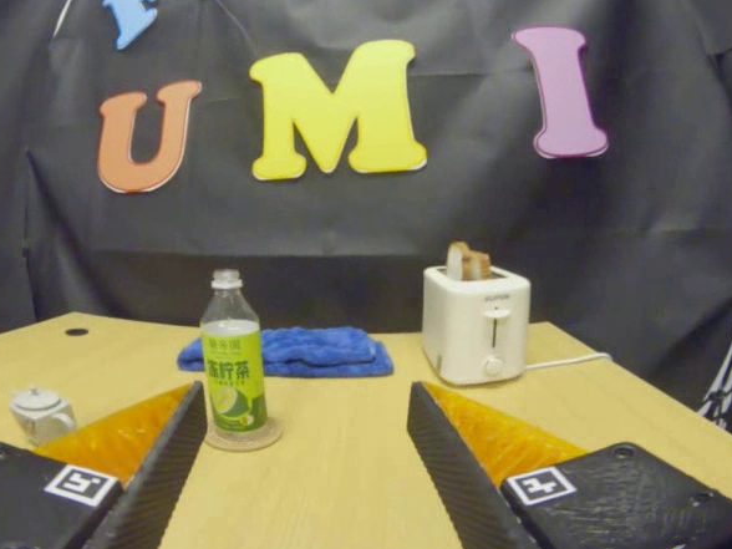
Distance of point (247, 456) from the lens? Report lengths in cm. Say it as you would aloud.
thirty-seven centimetres
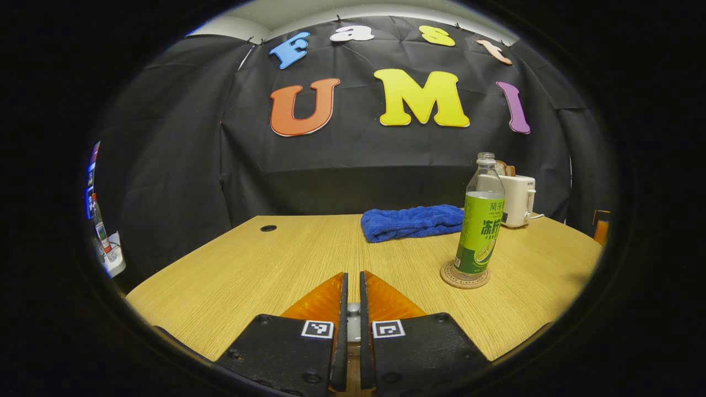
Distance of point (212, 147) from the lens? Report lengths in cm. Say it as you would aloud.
fifty-one centimetres
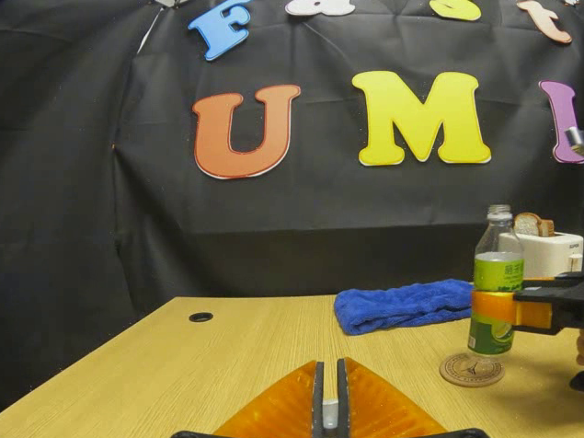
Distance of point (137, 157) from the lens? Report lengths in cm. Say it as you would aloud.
seventy centimetres
